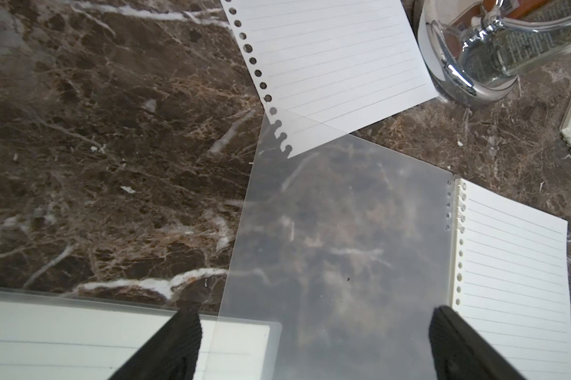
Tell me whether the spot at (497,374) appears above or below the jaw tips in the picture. Below.
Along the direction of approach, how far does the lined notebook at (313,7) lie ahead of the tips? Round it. Around 20 centimeters.
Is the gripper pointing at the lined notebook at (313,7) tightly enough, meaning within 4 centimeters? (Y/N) N.
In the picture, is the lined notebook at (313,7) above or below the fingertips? Above.
